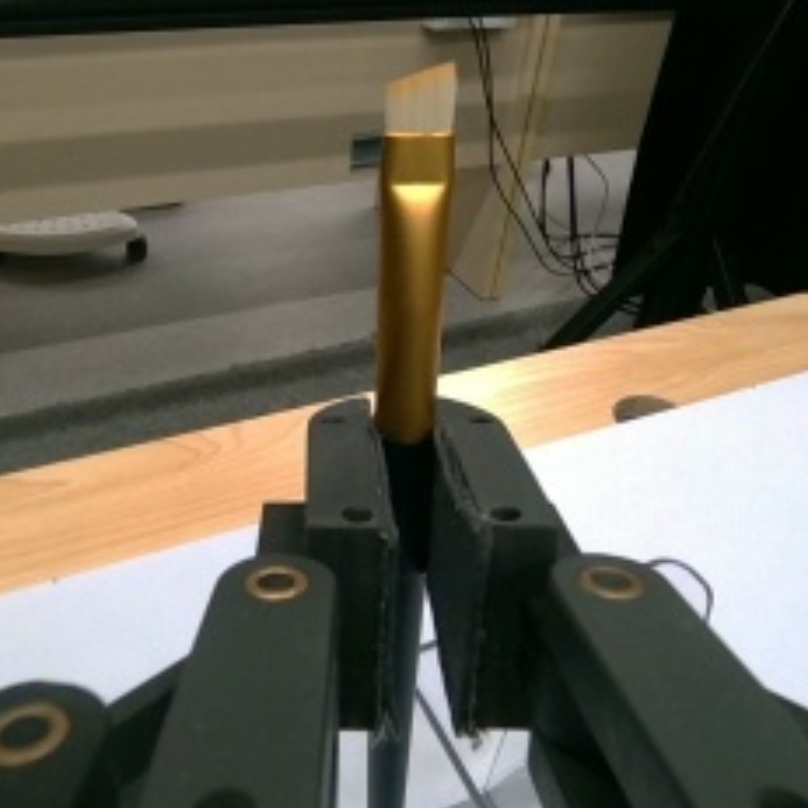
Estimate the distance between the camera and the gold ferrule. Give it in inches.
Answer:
3.5 in
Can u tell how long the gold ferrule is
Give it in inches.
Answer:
1.5 in
